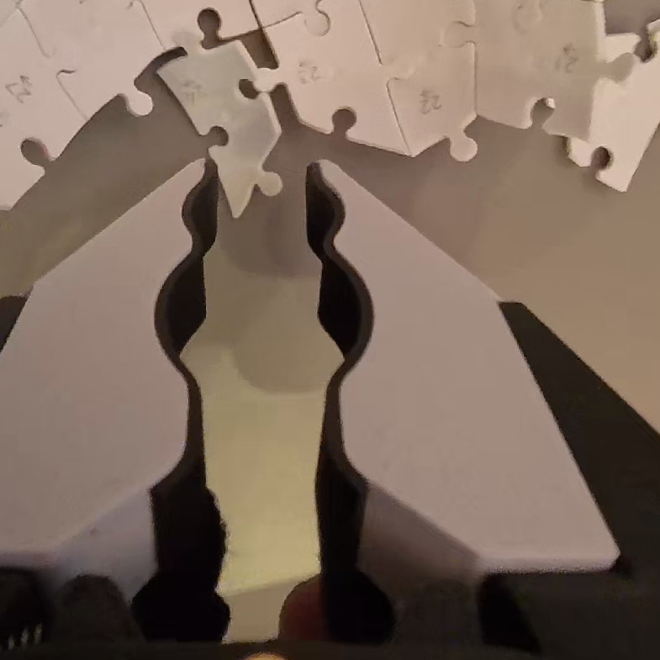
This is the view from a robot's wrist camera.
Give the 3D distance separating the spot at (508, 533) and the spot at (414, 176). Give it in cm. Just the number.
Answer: 11.3
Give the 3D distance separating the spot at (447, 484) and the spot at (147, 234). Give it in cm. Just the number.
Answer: 5.9
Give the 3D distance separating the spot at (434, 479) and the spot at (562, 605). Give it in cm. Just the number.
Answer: 1.6
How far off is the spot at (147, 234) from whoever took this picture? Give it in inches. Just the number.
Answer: 4.1
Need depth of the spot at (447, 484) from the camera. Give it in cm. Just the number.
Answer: 7.5
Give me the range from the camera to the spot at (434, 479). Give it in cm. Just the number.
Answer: 7.5
